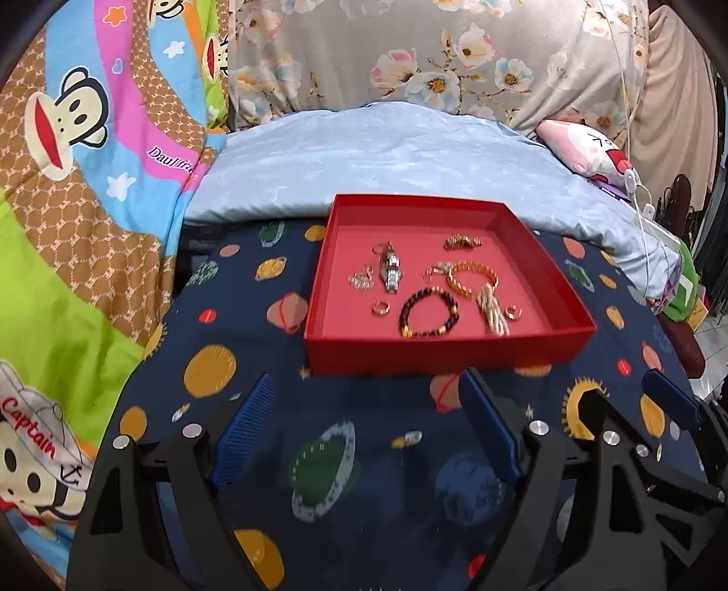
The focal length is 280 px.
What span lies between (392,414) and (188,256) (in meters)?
0.484

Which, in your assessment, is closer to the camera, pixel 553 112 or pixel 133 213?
pixel 133 213

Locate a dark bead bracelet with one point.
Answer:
[427, 313]

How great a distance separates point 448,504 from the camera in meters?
0.138

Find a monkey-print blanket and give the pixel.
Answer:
(68, 158)

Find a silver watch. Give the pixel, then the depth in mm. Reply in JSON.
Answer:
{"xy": [391, 271], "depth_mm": 293}

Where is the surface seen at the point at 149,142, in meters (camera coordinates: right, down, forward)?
(-0.425, -0.303, 0.369)

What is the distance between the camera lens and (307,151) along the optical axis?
54.1 cm

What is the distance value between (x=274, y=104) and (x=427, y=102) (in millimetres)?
612

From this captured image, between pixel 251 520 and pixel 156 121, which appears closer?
pixel 251 520

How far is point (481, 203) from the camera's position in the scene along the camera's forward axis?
0.351 m

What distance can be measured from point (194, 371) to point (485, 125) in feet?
3.870

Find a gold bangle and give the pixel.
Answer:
(471,277)

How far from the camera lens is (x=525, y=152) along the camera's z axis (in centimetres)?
75.1

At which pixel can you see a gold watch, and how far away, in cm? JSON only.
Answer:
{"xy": [461, 241], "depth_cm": 33.8}

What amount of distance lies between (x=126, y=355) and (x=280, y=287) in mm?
217

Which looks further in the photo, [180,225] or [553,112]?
[553,112]

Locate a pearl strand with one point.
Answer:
[492, 311]

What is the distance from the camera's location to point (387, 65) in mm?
776

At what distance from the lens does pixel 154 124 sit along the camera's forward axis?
385 millimetres

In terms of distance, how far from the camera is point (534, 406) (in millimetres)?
184

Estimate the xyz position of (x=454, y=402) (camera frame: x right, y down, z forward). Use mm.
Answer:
(68, 81, 193)

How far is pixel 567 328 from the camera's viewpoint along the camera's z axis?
21.8 cm
